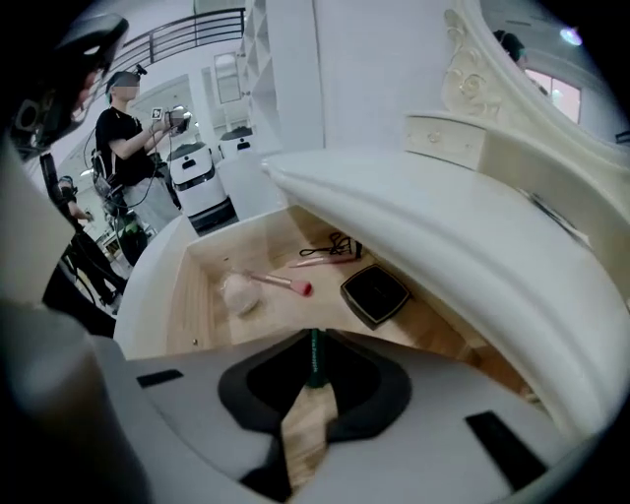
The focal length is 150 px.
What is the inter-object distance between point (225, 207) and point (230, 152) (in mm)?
696

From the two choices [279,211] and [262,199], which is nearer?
[279,211]

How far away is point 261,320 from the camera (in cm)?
16.3

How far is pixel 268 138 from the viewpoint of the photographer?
3.584 feet

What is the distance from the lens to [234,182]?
672mm

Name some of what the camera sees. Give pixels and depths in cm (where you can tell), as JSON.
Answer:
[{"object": "pale puff", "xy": [236, 292], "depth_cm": 15.9}, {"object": "thin green stick", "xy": [313, 346]}, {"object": "black eyelash curler", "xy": [336, 242], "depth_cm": 23.9}, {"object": "pink pencil", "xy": [320, 258], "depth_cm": 22.0}, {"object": "pink-tipped brush", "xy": [281, 283], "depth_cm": 19.5}, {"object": "black compact", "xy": [375, 292], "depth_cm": 16.3}]

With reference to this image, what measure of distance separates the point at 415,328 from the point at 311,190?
0.18 m

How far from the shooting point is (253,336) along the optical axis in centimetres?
15.0

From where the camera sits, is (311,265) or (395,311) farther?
(311,265)

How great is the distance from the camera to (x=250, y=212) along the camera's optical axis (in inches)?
31.99

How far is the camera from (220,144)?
1328 millimetres

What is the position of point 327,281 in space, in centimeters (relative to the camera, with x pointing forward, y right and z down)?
(19.6, 1.4, 3.4)

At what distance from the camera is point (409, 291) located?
6.27 inches

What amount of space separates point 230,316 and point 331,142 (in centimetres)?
91.1

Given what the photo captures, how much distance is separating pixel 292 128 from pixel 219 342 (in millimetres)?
912

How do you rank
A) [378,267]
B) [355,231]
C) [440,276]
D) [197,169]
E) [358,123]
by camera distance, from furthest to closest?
[197,169]
[358,123]
[378,267]
[355,231]
[440,276]

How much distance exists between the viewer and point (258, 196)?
782mm

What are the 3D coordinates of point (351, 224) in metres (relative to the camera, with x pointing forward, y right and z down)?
(0.079, 0.019, -0.017)
